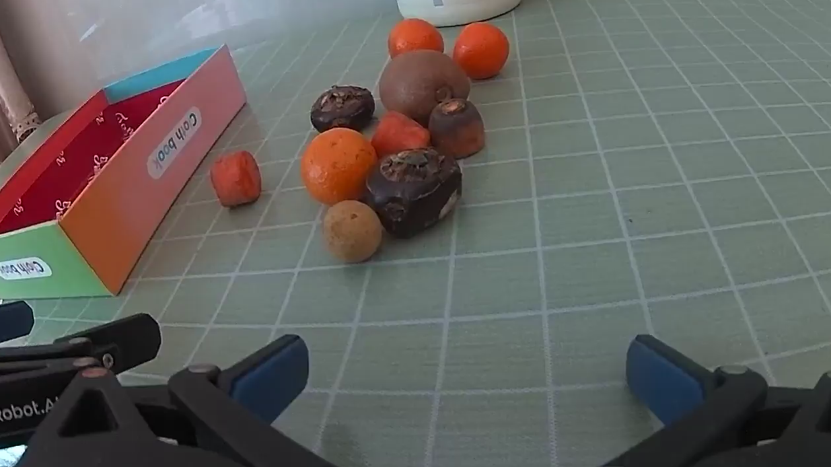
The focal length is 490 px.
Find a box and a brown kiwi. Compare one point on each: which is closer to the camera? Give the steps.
Box: pixel (68, 226), depth ≈ 20.0 cm
Brown kiwi: pixel (416, 80), depth ≈ 27.2 cm
Depths: 20.0 < 27.2
Answer: box
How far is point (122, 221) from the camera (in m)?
0.247
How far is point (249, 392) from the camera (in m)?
0.095
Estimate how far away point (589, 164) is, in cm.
24.6
